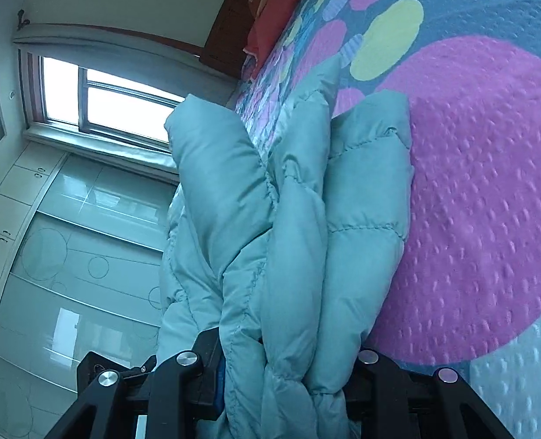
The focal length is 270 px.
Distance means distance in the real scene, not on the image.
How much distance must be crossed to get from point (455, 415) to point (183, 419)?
0.229 ft

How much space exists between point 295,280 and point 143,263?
2.327 meters

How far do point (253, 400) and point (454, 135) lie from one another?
0.133 m

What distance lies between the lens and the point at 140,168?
231.0 cm

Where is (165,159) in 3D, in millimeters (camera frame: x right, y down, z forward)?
(-961, -566, 2313)

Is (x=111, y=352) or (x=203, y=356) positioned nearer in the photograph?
(x=203, y=356)

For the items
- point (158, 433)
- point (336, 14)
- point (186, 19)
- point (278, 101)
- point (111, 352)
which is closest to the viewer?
point (158, 433)

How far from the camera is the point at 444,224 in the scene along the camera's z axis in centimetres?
9.4

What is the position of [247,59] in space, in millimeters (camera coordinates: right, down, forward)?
(-149, -1019, 1493)

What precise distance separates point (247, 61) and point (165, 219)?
1571 millimetres

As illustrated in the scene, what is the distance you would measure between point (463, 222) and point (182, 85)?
182.0 centimetres

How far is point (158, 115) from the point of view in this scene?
7.079ft

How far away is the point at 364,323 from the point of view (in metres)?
0.075

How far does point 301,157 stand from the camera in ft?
0.302

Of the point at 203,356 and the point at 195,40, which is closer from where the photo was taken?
the point at 203,356

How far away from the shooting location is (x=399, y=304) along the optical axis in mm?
107

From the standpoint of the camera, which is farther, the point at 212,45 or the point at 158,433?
the point at 212,45

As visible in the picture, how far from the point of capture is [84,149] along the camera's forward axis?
2.087m

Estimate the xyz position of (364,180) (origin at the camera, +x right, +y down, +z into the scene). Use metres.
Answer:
(0.035, -0.015, 0.098)

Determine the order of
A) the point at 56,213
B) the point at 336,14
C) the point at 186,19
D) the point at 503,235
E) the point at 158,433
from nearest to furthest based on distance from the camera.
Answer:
the point at 158,433
the point at 503,235
the point at 336,14
the point at 186,19
the point at 56,213

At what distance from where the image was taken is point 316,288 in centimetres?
7.6

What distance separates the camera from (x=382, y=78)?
0.532 feet

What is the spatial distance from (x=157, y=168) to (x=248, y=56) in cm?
134.0
